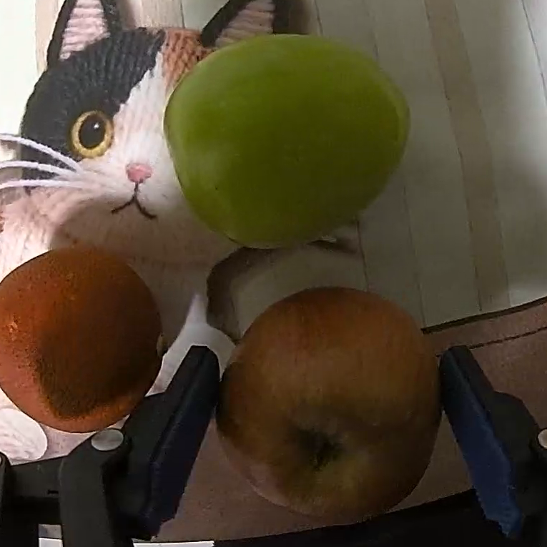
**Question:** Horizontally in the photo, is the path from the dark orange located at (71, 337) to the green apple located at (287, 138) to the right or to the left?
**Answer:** Right.

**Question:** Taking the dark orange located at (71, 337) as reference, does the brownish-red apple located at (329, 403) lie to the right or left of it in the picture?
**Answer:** Right.

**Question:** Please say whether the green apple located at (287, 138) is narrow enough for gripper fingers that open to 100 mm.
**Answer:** Yes.

